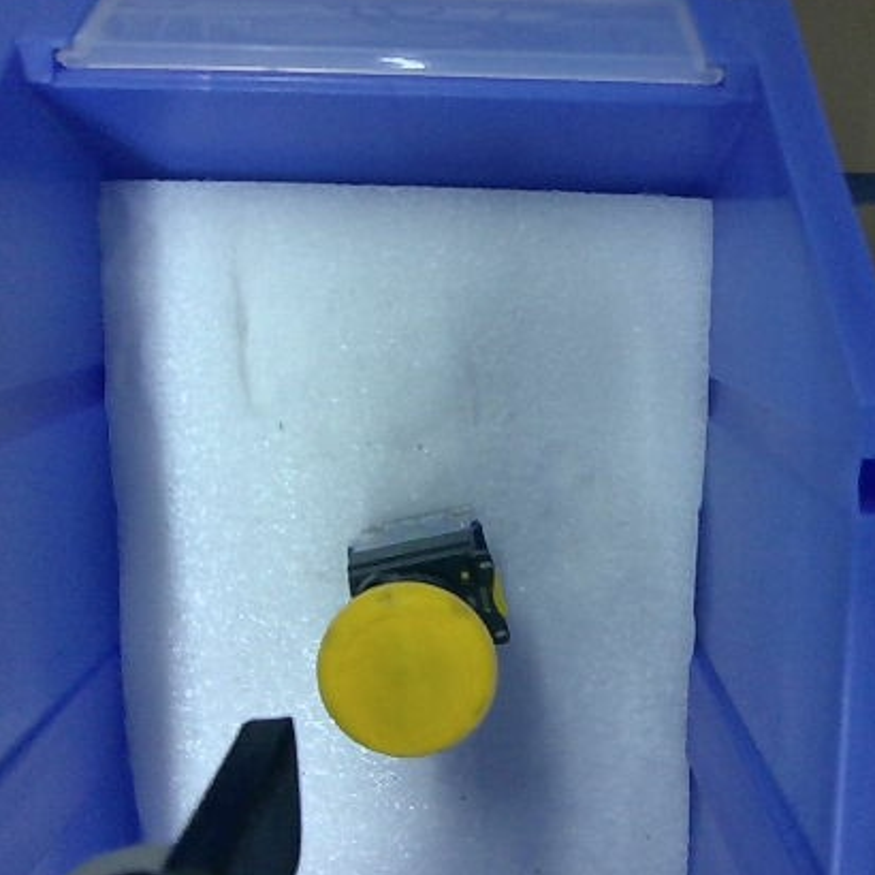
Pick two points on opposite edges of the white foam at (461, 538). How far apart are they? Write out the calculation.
Physical size ≈ 16.4 cm
Edges: (122, 538), (694, 538)
Size in the image = 694 - 122 = 572 px
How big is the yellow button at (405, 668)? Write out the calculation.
Physical size ≈ 3.8 cm
Edges: (345, 608), (470, 733)
Size in the image = √((470 - 345)² + (733 - 608)²) = 177 px
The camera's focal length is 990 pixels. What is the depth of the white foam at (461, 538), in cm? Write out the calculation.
Distance = focal length · physical size / size in the image = 990 · 16.4 / 572 = 28.4 cm
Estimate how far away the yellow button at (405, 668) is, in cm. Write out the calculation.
Distance = focal length · physical size / size in the image = 990 · 3.8 / 177 = 21.3 cm
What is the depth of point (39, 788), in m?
0.243
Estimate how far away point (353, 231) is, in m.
0.275
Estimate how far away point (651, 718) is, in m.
0.294
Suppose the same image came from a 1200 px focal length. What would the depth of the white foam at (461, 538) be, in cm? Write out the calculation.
Distance = focal length · physical size / size in the image = 1200 · 16.4 / 572 = 34.4 cm
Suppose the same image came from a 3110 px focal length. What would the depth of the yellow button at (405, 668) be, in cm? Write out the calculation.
Distance = focal length · physical size / size in the image = 3110 · 3.8 / 177 = 66.8 cm
